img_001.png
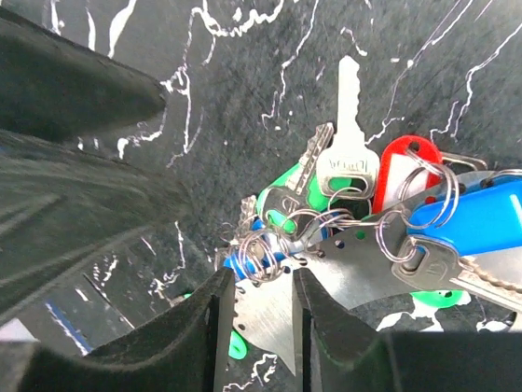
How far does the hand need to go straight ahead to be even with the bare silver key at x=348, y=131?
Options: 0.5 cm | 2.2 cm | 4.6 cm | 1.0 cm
4.6 cm

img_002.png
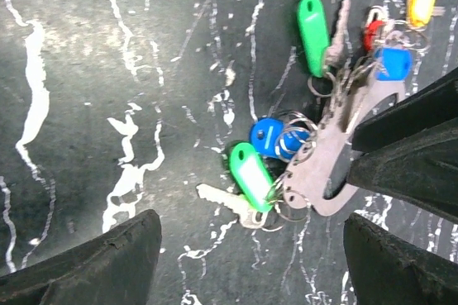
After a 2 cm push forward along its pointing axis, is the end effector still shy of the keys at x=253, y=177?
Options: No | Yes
Yes

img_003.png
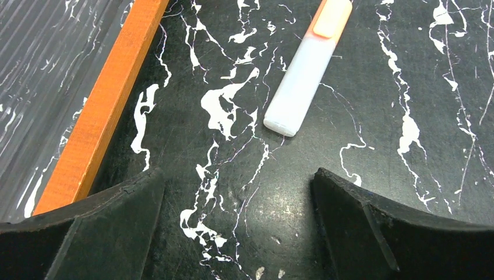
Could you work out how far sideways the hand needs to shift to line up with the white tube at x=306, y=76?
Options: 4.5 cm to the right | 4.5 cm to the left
4.5 cm to the right

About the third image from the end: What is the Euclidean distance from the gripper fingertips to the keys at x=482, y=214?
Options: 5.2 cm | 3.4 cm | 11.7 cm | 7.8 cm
7.8 cm

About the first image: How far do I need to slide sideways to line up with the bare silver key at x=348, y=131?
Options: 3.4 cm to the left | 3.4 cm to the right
3.4 cm to the right

